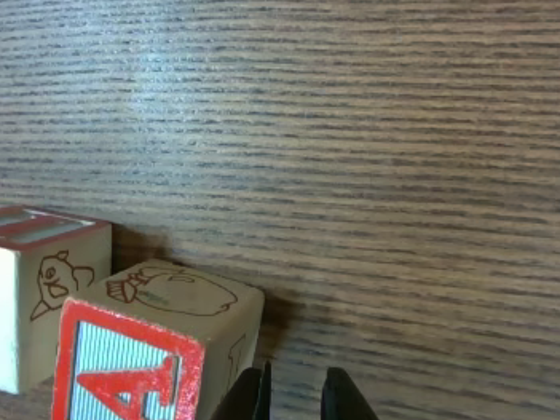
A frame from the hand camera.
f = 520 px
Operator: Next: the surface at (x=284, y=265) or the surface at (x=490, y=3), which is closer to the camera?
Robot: Should be the surface at (x=490, y=3).
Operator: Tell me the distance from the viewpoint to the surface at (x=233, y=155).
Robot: The depth is 0.114 meters.
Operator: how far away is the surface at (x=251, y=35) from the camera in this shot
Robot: Maybe 0.108 meters.
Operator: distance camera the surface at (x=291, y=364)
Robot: About 0.117 meters from the camera.
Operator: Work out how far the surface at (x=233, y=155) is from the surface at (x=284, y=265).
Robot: I'd say 0.027 meters.
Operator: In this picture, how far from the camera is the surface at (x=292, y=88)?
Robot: Its depth is about 0.107 meters.
